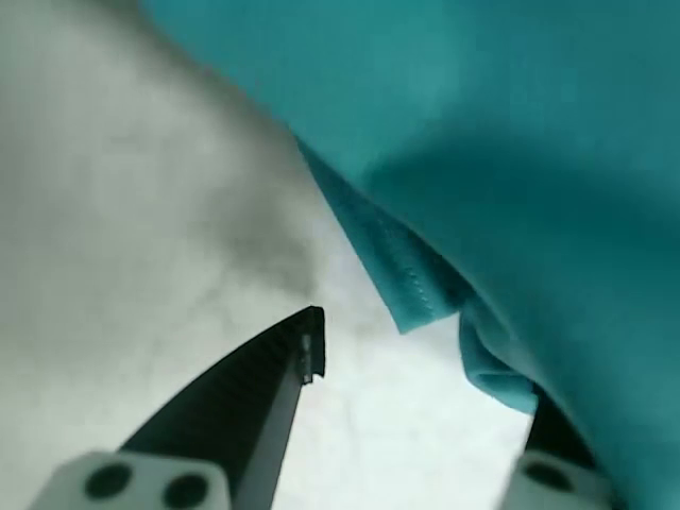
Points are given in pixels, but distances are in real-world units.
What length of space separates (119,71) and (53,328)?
0.076 metres

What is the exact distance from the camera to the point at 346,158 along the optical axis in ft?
0.343

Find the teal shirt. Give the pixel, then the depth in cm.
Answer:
(426, 286), 12.2 cm

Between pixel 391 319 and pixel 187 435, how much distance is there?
0.065 m

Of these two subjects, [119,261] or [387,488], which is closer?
[119,261]

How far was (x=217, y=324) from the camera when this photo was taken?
0.445 ft

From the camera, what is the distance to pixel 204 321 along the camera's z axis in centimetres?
13.5

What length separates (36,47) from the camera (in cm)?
10.6

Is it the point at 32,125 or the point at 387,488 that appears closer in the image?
the point at 32,125

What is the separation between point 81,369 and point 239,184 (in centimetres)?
7.7

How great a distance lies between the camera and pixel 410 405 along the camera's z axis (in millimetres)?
146

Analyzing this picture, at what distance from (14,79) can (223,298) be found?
7.1cm

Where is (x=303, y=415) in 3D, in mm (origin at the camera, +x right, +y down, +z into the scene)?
(-15, 50, 148)

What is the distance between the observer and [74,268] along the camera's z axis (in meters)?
0.129

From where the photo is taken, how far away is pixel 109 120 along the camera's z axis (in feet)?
0.371

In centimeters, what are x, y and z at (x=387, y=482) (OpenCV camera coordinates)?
(1.2, 7.5, 15.9)

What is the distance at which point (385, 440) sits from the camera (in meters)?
0.152
